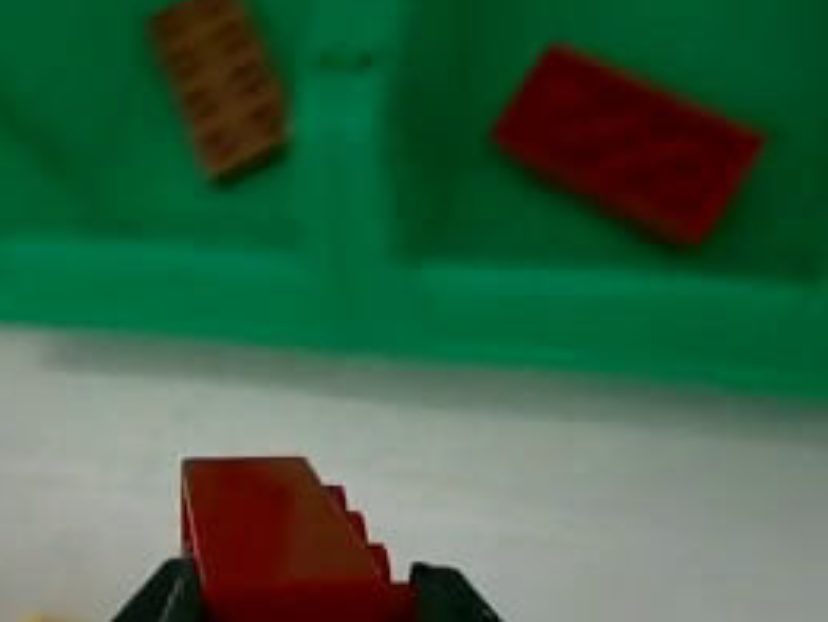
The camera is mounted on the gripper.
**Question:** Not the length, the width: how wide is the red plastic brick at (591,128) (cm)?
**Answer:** About 3.3 cm.

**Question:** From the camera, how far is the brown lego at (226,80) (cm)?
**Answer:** Its depth is about 37.5 cm.

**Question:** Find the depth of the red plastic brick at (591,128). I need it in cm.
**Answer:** 33.5 cm.

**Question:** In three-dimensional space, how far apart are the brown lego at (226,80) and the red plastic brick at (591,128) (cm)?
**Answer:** Just about 11.0 cm.

